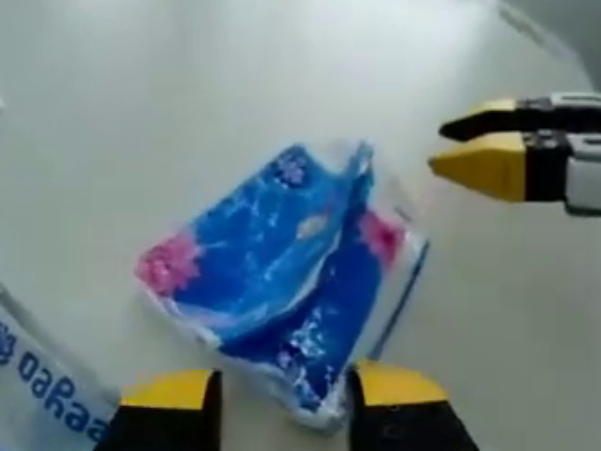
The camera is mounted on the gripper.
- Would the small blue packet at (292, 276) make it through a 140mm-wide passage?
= yes
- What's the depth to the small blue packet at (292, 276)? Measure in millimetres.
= 160
